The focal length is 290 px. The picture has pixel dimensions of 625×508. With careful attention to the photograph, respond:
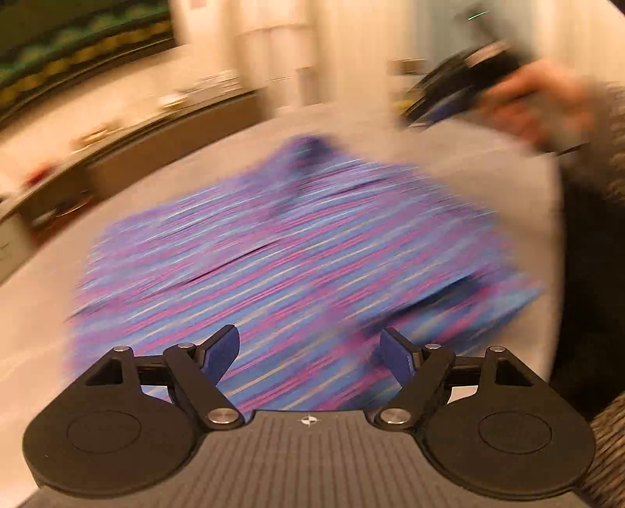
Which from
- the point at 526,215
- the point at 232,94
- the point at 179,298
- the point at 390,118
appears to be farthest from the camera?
the point at 232,94

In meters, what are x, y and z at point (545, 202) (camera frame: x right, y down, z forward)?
(0.311, -0.082, 0.289)

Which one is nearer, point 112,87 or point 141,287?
point 141,287

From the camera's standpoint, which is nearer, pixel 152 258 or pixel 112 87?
pixel 152 258

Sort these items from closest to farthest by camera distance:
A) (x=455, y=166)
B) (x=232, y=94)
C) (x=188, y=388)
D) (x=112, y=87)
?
(x=188, y=388) → (x=455, y=166) → (x=112, y=87) → (x=232, y=94)

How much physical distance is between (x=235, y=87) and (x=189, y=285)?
6.293 ft

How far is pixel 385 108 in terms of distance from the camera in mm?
684

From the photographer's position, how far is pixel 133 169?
1207 millimetres

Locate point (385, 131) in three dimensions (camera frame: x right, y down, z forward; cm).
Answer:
(14.8, -26.0, 52.1)

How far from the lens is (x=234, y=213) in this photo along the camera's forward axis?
0.990 feet

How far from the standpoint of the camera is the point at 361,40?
54.19 inches

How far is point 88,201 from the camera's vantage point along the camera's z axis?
1128mm

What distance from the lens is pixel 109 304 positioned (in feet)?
0.712

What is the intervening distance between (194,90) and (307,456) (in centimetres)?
194.2

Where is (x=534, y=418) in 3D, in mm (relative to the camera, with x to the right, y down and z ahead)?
(54, 37, 48)

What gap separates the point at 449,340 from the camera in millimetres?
156

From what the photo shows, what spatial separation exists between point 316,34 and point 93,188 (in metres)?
1.615

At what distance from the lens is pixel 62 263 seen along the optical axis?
0.297 metres

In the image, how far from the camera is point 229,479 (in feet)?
0.140

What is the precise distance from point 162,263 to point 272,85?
177.0 cm

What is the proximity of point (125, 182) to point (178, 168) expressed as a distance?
1.013 m

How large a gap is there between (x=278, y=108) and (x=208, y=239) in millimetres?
1729

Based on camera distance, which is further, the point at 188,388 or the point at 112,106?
the point at 112,106
